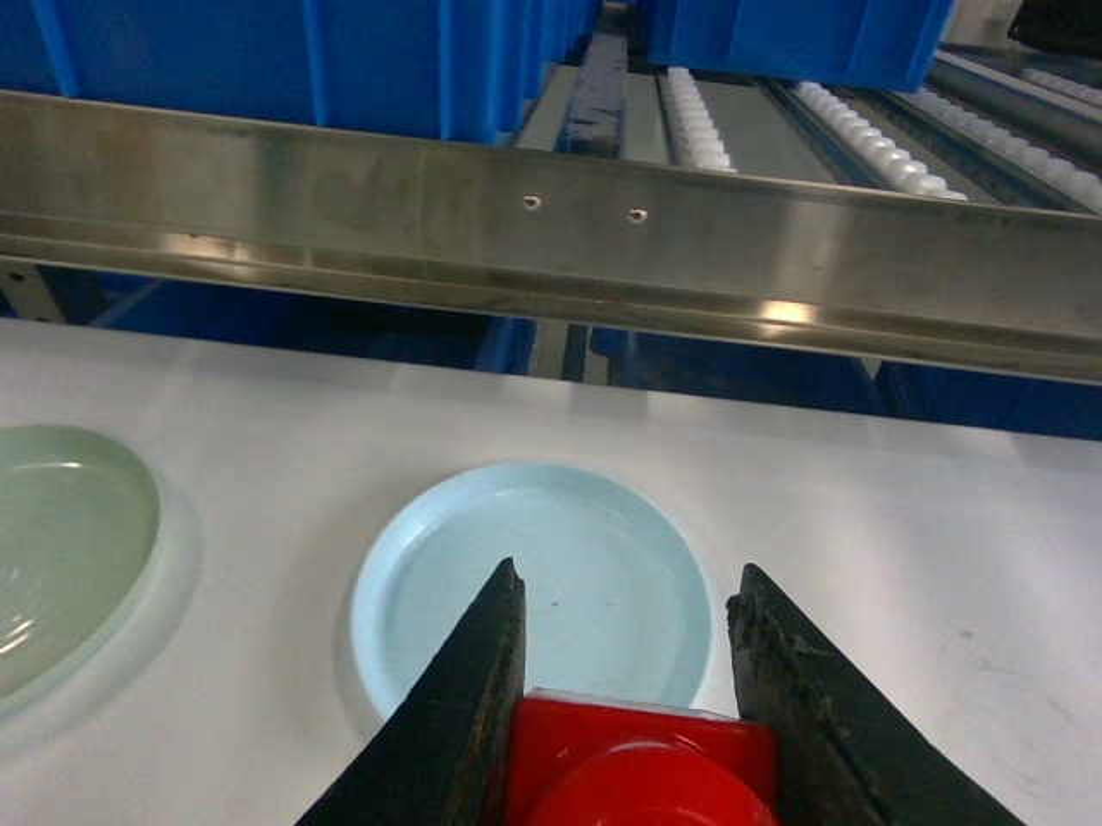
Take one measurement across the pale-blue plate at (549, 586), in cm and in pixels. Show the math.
Real size ≈ 18.2 cm
Opposite edges: (353, 594), (701, 580)
Size in pixels = √((701 − 353)² + (594 − 580)²) = 348 px
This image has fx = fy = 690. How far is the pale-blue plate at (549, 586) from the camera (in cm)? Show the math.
Depth = focal length × real size ÷ size in pixels = 690 × 18.2 ÷ 348 = 36.1 cm
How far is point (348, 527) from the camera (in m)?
0.397
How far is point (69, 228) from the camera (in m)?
0.407
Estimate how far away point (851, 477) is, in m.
0.460
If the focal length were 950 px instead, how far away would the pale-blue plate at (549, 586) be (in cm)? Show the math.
Depth = focal length × real size ÷ size in pixels = 950 × 18.2 ÷ 348 = 49.7 cm
